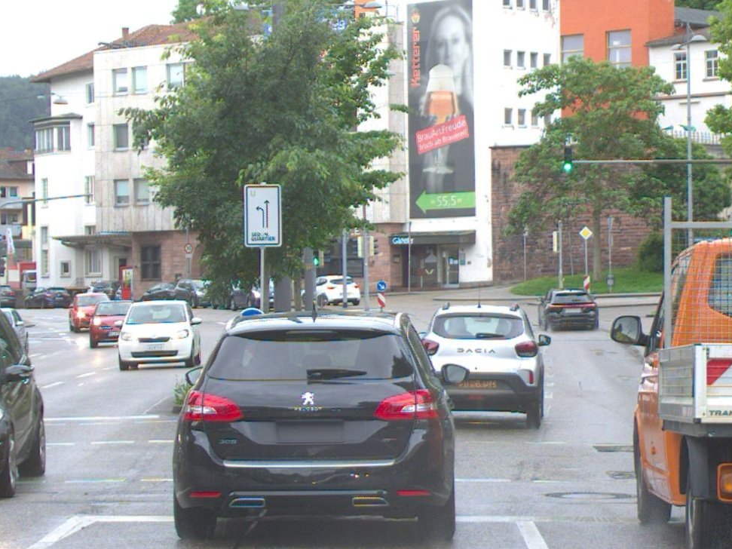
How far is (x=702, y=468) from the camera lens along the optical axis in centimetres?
1525

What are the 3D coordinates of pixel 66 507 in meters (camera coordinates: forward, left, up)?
(19.55, 2.27, -1.76)

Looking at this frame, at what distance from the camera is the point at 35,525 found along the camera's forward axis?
17777 mm

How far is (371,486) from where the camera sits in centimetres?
1499

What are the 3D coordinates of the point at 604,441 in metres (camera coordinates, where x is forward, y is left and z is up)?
(28.80, -2.66, -1.85)

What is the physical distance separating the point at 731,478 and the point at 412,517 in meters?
2.93

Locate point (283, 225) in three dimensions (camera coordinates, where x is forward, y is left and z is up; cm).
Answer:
(3519, 112, 66)

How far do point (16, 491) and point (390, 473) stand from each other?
7.20 metres

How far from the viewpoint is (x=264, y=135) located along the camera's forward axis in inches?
1459

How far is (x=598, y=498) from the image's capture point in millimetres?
20861

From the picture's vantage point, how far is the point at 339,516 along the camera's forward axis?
49.9 feet

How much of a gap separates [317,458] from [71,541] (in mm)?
2114

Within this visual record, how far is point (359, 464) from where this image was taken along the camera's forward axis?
15.1 metres

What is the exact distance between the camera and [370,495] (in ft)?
49.3

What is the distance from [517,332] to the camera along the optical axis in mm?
31640
